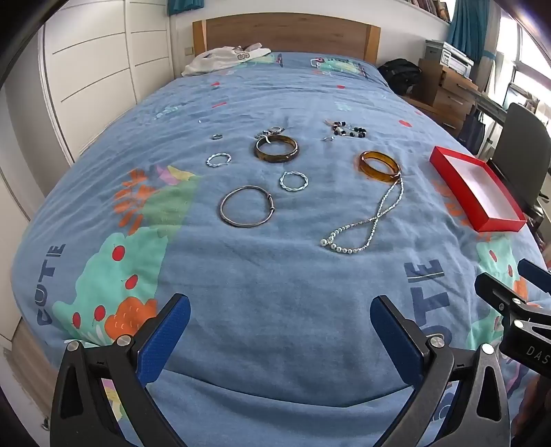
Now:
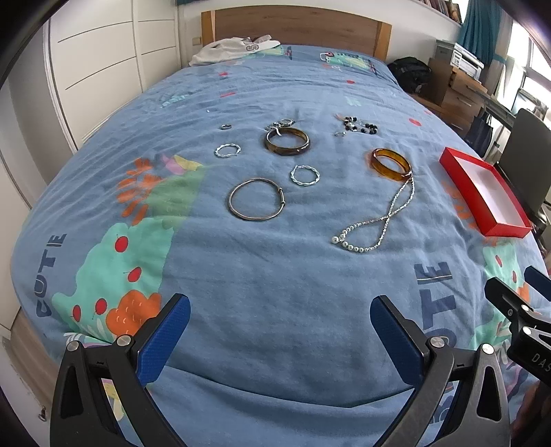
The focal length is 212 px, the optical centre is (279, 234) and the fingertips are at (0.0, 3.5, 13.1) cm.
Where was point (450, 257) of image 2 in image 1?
[442, 255]
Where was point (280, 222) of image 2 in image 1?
[270, 228]
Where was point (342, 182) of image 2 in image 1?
[331, 186]
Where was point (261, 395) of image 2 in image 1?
[256, 396]
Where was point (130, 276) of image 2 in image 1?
[127, 283]
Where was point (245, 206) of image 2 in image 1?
[236, 213]
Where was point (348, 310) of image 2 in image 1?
[338, 311]
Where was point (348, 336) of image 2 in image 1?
[340, 336]
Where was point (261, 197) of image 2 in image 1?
[251, 204]
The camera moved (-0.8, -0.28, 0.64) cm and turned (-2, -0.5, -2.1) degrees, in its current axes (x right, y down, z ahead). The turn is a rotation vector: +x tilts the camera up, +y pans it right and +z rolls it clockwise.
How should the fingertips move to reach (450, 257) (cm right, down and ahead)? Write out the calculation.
In image 1: (442, 255)
Lens distortion: too large to triangulate
Estimated depth ≈ 20.2 cm
Right of the camera ≈ 21.7 cm
Down from the camera ≈ 3.0 cm
Offset = (right, down, depth) - fingertips = (21.7, 3.0, 20.2) - (0.0, 3.5, 13.1) = (21.7, -0.5, 7.1) cm
Between the fingers? no
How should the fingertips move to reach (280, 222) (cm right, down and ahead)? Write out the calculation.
In image 1: (270, 228)
Lens distortion: small
Corrected for the turn = (270, 228) rotated by (2, 0.5, 2.1) degrees = (272, 220)
Shift in x = 272 - 280 = -8 px, too small to triangulate
Estimated depth ≈ 22.8 cm
Right of the camera = (x - centre x) * depth / focal length = (280 - 279) * 22.8 / 212 = 0.1 cm
Down from the camera = (y - centre y) * depth / focal length = (222 - 234) * 22.8 / 212 = -1.3 cm
Offset = (right, down, depth) - fingertips = (0.1, -1.3, 22.8) - (0.0, 3.5, 13.1) = (0.1, -4.8, 9.7) cm
Between the fingers? no
